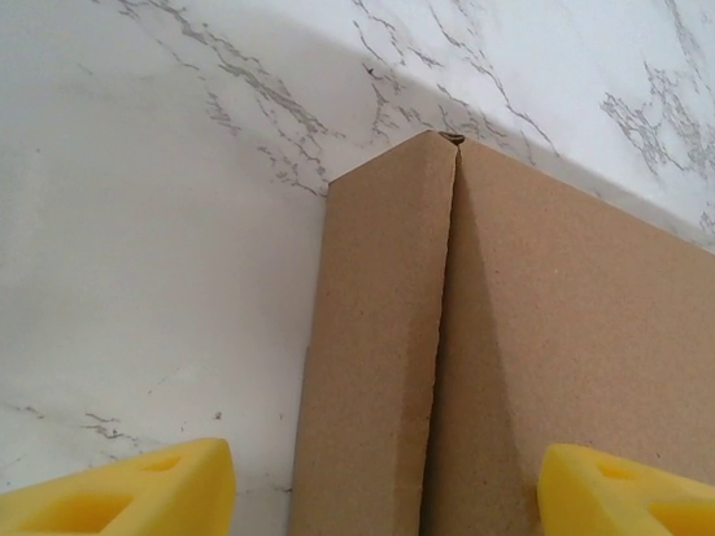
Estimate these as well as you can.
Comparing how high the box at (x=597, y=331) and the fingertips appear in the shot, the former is higher.
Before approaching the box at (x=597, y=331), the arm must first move 5 cm right and 0 cm up.
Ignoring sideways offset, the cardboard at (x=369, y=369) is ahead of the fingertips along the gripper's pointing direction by 3 cm.
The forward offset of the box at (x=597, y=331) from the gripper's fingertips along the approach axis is 4 cm.
